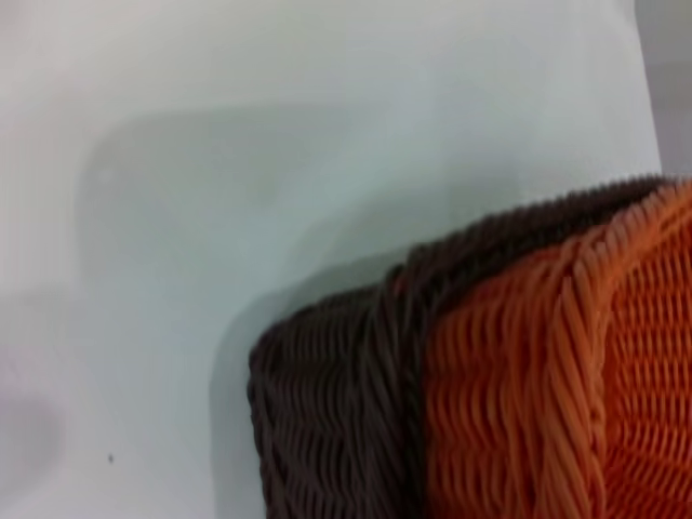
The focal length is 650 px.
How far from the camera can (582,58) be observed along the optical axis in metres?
0.45

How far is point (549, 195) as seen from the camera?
16.81 inches

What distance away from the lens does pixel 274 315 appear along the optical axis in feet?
0.86

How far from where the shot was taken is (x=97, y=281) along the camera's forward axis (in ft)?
0.69

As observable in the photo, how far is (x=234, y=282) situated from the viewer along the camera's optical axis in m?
0.25

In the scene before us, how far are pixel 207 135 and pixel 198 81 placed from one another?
1.9cm

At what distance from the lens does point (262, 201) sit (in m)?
0.26

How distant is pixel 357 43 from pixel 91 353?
171 millimetres

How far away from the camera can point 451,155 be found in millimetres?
347

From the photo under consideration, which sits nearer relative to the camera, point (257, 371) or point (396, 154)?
point (257, 371)

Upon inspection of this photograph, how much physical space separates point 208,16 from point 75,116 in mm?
63

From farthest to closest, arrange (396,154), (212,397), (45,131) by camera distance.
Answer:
1. (396,154)
2. (212,397)
3. (45,131)

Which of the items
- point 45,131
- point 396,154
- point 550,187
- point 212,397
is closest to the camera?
point 45,131

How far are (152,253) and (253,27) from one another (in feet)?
0.31

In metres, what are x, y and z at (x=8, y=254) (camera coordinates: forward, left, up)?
(0.190, 0.099, 0.002)

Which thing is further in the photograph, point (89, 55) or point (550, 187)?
point (550, 187)

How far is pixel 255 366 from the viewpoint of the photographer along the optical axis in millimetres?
247

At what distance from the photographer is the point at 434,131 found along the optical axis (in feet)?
1.10

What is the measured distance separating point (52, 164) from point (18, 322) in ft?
0.16

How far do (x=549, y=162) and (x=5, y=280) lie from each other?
0.34 meters

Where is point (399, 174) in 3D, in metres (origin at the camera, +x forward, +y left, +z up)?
(0.317, -0.022, 0.042)

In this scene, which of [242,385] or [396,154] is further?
[396,154]

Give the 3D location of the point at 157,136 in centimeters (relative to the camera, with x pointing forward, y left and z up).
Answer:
(22.2, 6.6, 4.2)
